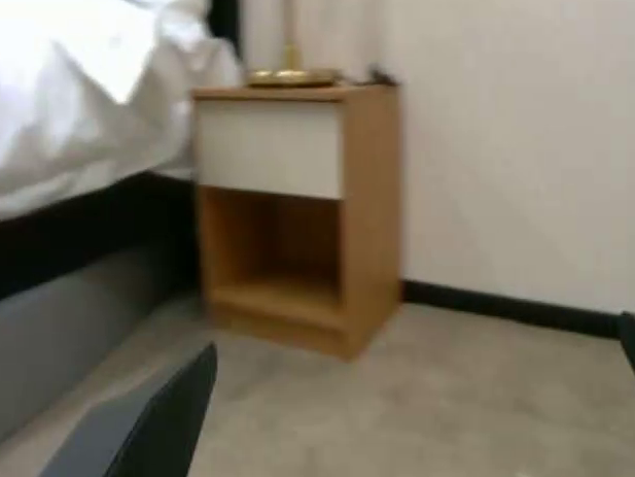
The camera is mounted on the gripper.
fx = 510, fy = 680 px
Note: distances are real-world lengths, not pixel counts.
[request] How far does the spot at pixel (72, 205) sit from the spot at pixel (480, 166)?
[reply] around 89.2 cm
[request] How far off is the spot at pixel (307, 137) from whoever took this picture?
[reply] around 104.5 cm
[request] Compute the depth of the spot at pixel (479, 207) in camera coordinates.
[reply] around 122.3 cm
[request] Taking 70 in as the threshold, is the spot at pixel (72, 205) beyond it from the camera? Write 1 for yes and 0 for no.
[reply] 0
